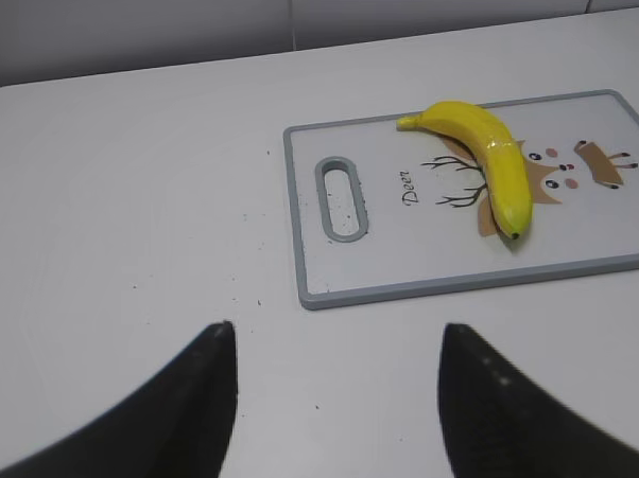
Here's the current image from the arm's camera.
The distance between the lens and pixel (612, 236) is 42.9 cm.
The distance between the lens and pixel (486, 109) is 54.9 cm.
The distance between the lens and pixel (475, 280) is 40.7 cm.
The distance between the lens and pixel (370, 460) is 33.1 cm.
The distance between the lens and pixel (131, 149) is 54.6 cm.
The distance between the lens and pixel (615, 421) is 33.9 cm.
